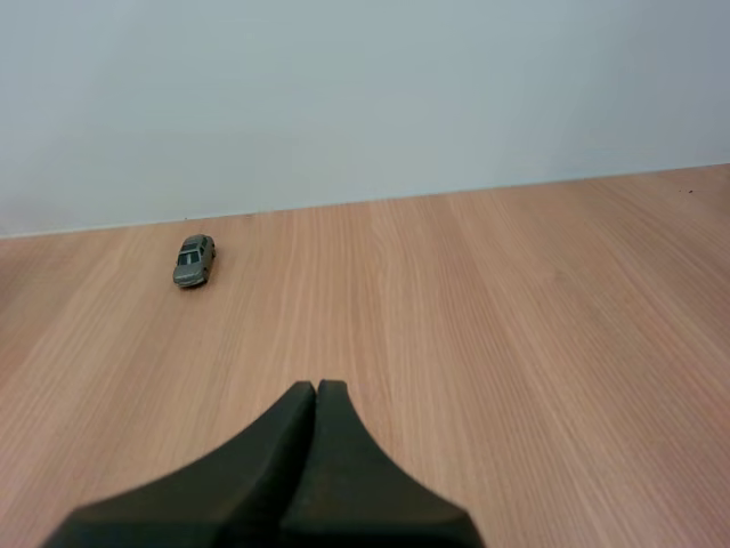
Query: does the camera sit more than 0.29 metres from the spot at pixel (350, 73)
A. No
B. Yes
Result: B
